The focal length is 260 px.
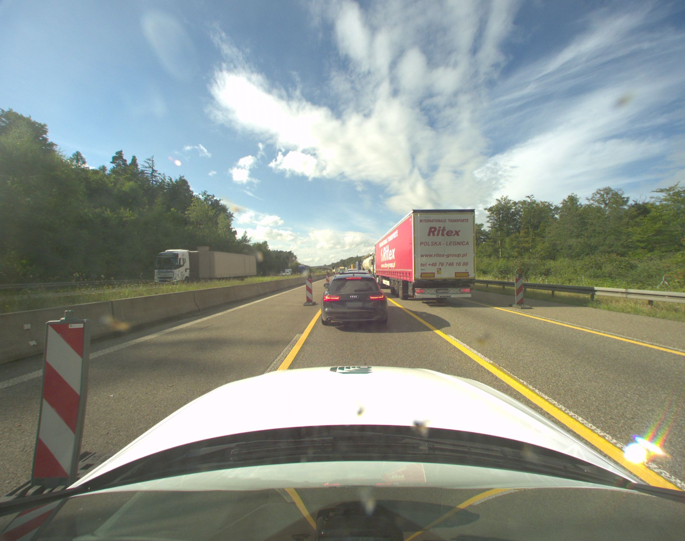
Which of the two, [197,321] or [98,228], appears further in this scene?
[98,228]

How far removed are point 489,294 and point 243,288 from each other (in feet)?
47.5

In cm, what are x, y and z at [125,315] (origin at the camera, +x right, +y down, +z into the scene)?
(-610, 127, 705)

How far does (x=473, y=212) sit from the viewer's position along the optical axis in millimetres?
10290

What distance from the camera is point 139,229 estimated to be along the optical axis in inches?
1406

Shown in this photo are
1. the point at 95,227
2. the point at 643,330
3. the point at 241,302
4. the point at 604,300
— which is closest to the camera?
the point at 643,330

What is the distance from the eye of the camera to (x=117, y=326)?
6.67 metres

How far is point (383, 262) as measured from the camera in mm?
18850

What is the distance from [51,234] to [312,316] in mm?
27781

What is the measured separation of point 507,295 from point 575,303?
377cm

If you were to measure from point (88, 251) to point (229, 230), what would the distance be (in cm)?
2950

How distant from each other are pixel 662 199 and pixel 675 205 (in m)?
1.30

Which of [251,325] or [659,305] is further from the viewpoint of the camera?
[659,305]

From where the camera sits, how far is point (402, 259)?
12.6 metres

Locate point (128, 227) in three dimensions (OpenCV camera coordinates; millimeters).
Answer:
(-30014, -5667, 35147)

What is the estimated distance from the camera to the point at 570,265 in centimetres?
2289

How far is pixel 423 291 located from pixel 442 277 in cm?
96

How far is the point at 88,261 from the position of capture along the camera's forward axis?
1085 inches

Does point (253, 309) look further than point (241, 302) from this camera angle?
No

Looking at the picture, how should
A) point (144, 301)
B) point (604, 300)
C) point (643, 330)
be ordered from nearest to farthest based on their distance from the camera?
point (643, 330)
point (144, 301)
point (604, 300)

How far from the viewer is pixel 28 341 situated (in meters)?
4.86

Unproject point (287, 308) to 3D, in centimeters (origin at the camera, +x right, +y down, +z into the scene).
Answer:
(-246, 162, 1058)

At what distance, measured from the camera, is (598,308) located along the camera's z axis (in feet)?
31.3
